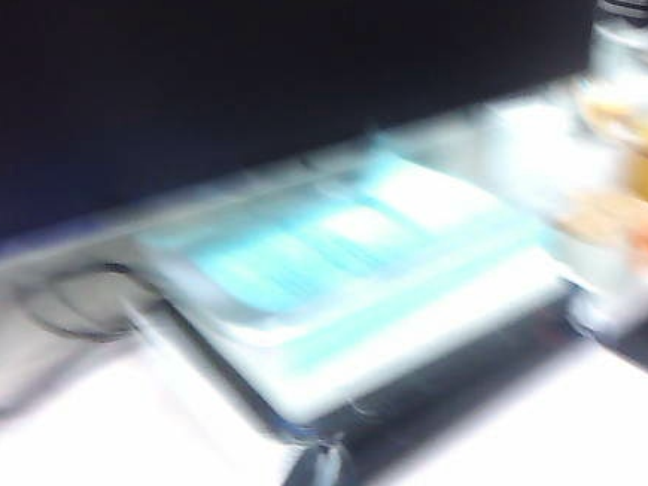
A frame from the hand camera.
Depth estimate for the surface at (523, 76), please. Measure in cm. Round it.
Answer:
54 centimeters
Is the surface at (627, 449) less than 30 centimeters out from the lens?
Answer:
no
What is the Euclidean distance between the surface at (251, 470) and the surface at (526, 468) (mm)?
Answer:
170 millimeters
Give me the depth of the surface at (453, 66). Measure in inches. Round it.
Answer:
19 inches
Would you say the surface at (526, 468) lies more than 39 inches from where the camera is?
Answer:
no
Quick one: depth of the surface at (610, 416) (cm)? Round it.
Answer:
46 centimeters
